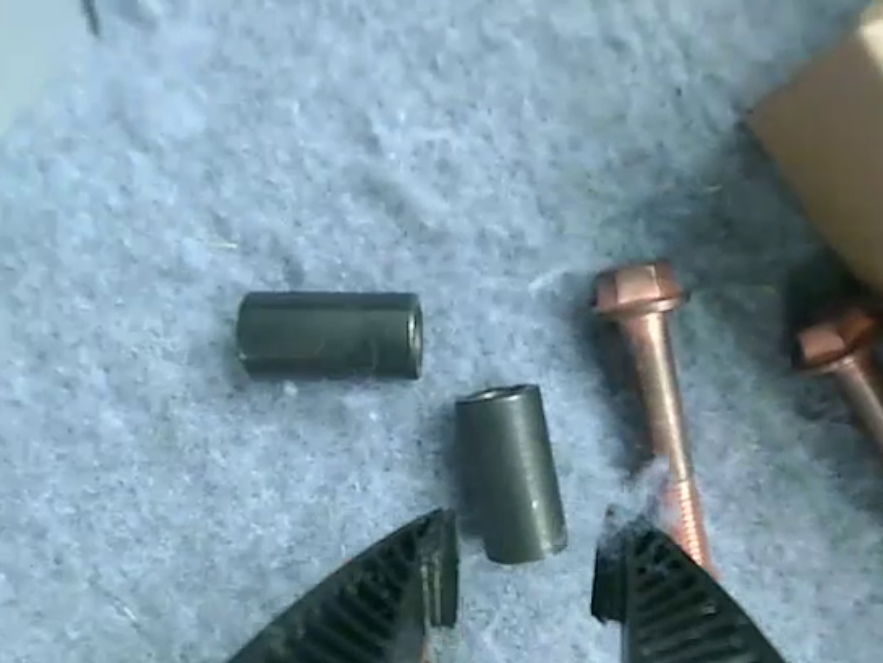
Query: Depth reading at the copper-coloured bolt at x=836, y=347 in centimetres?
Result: 14.4 centimetres
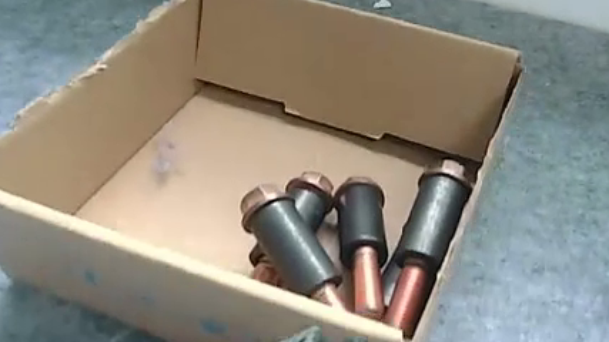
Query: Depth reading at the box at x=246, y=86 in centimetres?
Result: 30.3 centimetres
